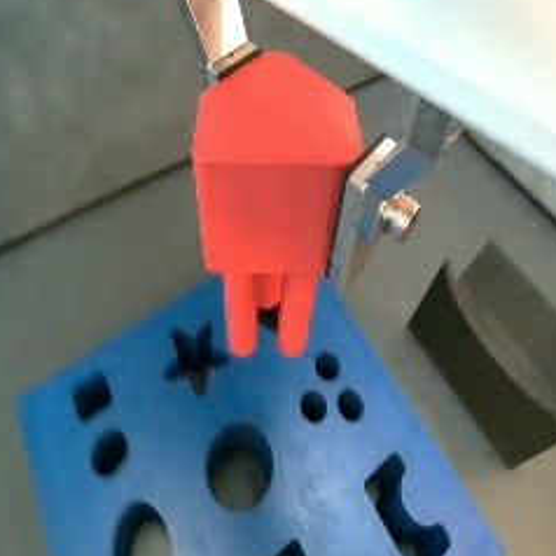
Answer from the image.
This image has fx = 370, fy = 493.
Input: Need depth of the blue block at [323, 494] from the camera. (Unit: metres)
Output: Approximately 0.227 m
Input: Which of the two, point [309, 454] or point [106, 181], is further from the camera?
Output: Point [106, 181]
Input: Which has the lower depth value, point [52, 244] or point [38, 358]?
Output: Point [38, 358]
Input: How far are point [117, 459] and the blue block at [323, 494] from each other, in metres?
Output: Approximately 0.145 m
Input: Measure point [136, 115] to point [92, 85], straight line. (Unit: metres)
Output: Approximately 0.045 m
